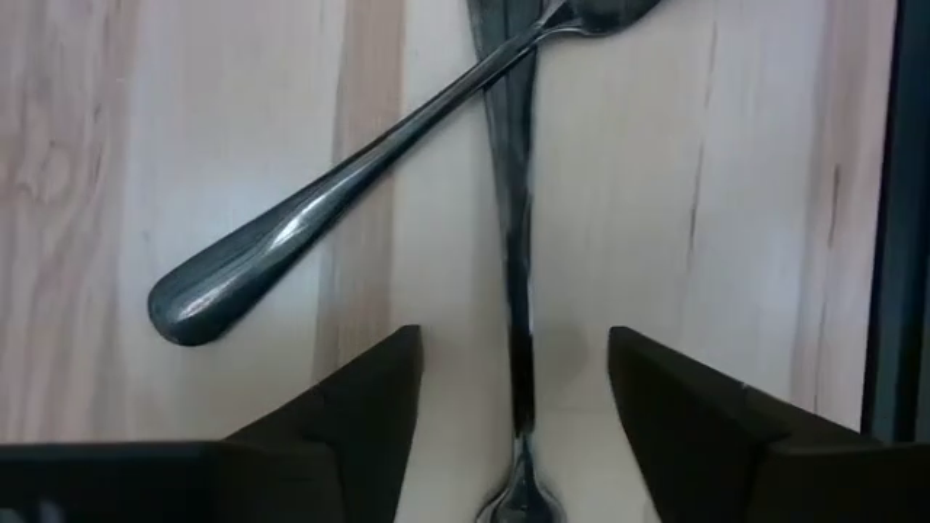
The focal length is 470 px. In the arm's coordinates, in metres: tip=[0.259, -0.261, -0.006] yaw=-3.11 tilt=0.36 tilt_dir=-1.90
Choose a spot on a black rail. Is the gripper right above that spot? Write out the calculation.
Black rail: pixel (900, 218)
Spot straight below the gripper: (513, 348)
Offset right in the image ≈ 0.100 m
Offset up in the image ≈ 0.031 m
Image right, in the arm's axes = (cos(yaw), sin(yaw)) = (cos(-3.11), sin(-3.11)) = (-1.000, -0.032)
Image up, in the arm's axes = (-sin(yaw), cos(yaw)) = (0.032, -1.000)
Move = offset right × image right + offset up × image up = 0.100 × (-1.000, -0.032) + 0.031 × (0.032, -1.000) = (-0.099, -0.034) m
New position = tip + move = (0.259, -0.261) + (-0.099, -0.034) = (0.160, -0.295) m
Distance to move = √((-0.099)² + (-0.034)²) = 0.105 m
Lined up (within 0.02 m)? 0.105 ≥ 0.02, so no
